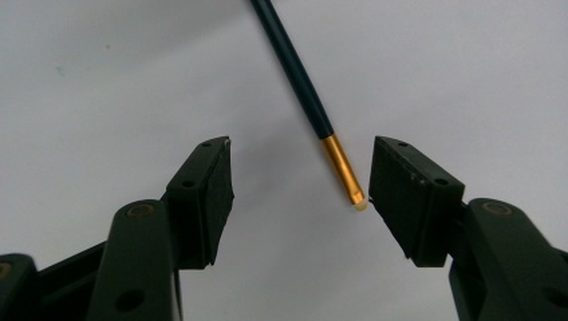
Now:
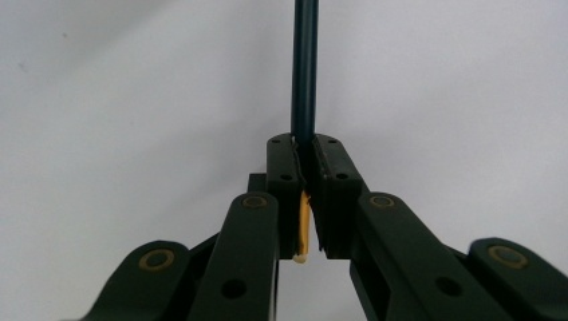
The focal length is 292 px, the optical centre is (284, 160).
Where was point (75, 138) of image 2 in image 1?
[97, 144]
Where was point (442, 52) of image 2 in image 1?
[458, 117]
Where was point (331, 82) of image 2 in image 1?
[354, 128]
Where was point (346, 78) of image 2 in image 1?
[368, 126]
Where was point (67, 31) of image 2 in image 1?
[110, 41]
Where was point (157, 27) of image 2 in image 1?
[199, 51]
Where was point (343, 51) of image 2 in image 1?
[370, 102]
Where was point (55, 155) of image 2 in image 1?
[74, 158]
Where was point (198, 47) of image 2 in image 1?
[236, 76]
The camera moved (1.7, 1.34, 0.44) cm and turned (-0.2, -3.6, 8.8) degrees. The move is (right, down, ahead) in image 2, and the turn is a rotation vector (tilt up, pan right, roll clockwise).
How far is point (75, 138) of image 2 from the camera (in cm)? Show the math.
Match in image 1: (97, 144)
Lens distortion: small
With the camera's turn undone = (97, 144) rotated by (0.2, 3.6, -8.8) degrees = (122, 170)
Parallax in x = 122 - 75 = 47 px
Pixels from centre = 122 - 284 = -162 px
Depth = (focal length * move right - pixels from centre * move ahead) / parallax = (292 * 1.7 - (-162) * 0.44) / 47 = (496.4 - (-71.28)) / 47 = 567.68 / 47 = 12.1 cm
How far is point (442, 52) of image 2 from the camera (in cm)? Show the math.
Match in image 1: (458, 117)
Lens distortion: small
With the camera's turn undone = (458, 117) rotated by (0.2, 3.6, -8.8) degrees = (475, 86)
Parallax in y = 86 - 52 = 34 px
Pixels from centre = 86 - 160 = -74 px
Depth = (focal length * move down - pixels from centre * move ahead) / parallax = (292 * 1.34 - (-74) * 0.44) / 34 = (391.28 - (-32.56)) / 34 = 423.84 / 34 = 12.5 cm
